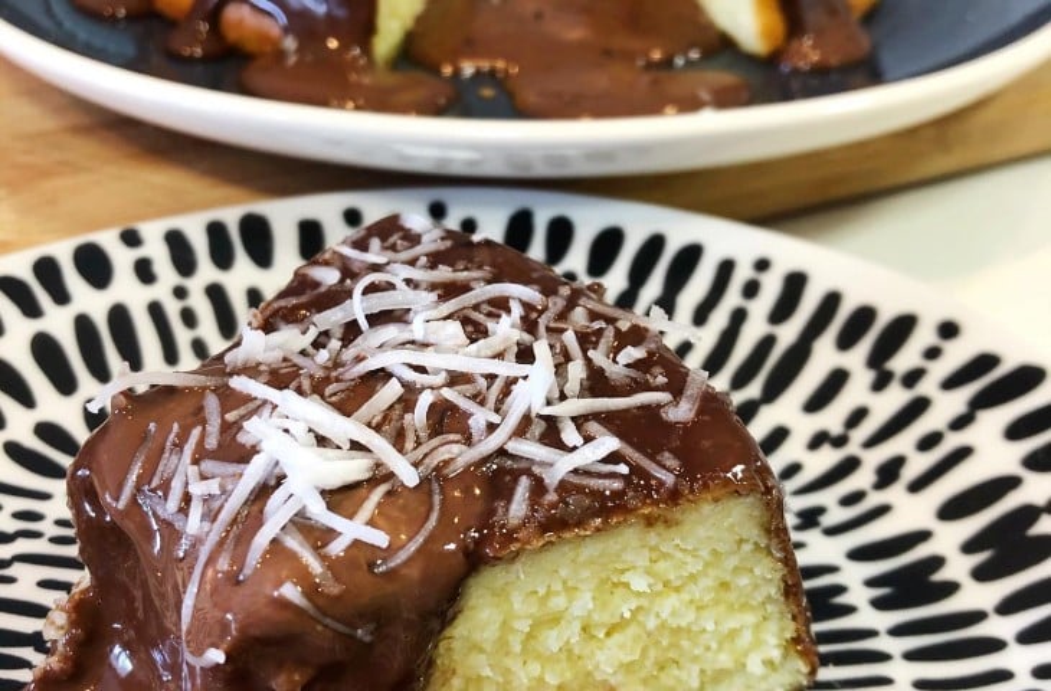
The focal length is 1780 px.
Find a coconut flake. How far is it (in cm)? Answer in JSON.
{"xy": [220, 527], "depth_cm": 18.4}
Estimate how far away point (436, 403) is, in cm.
19.6
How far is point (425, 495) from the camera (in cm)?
18.7
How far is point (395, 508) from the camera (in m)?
0.185
